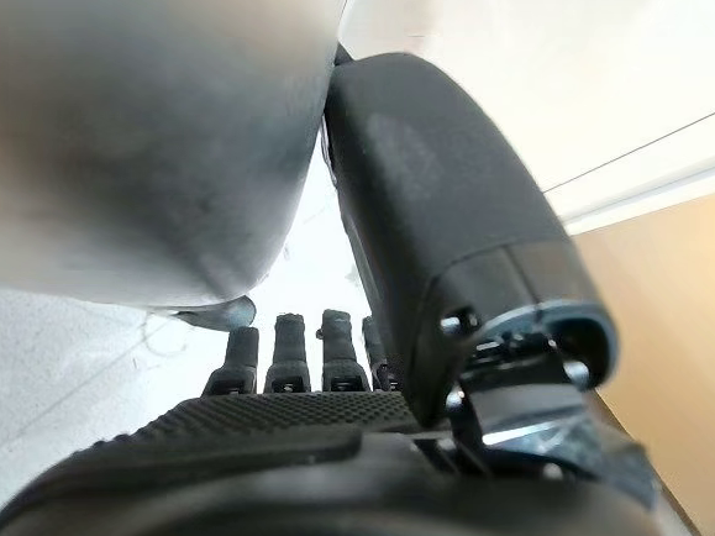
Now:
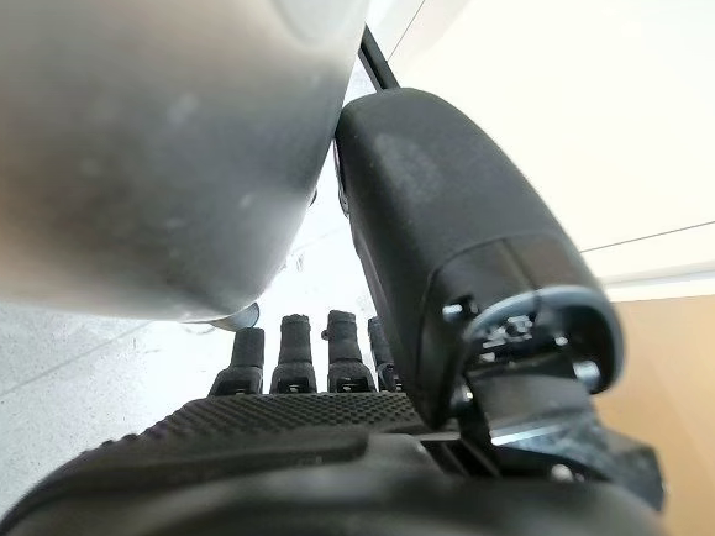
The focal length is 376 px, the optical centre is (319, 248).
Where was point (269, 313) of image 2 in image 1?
[265, 306]
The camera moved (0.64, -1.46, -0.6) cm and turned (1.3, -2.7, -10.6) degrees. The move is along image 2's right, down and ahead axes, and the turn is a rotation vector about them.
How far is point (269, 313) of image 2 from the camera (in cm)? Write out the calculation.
Same point in image 1: (265, 306)
Lens distortion: small
With the camera's turn undone = (265, 306) rotated by (-1.3, 2.7, 10.6) degrees = (272, 305)
Parallax in y = 305 - 313 = -8 px, too small to triangulate
Depth by eye ≈ 70.0 cm
